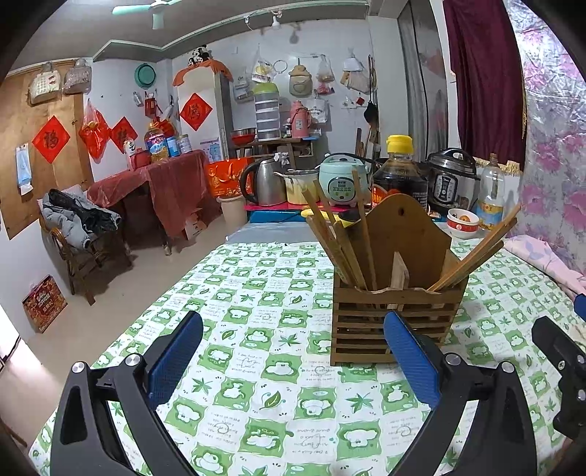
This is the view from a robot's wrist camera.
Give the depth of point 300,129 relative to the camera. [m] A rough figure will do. About 1.88m.
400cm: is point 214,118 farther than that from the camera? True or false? False.
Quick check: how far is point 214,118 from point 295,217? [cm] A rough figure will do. About 184cm.
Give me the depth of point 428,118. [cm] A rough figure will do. About 153cm.
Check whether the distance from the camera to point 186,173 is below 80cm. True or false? False.
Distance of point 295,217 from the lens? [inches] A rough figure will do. About 36in.
